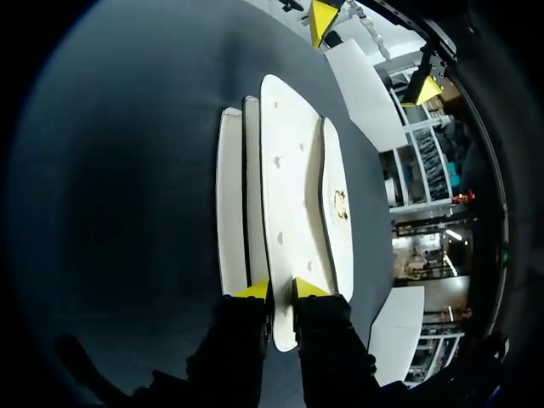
estimated depth of the point at (212, 84) ... 14.1 cm
estimated depth of the point at (393, 180) ... 237.2 cm
the point at (376, 104) or the point at (220, 213) nearer camera ... The point at (220, 213)
deeper object, the point at (167, 333) vs the point at (368, 292) ... The point at (368, 292)
sensor-to-point at (320, 73) distance ... 37.3 cm
distance between the point at (320, 73) and the point at (220, 213) ... 47.0 cm
Euclidean distance the point at (376, 104) to the point at (393, 180) ... 249.2 cm
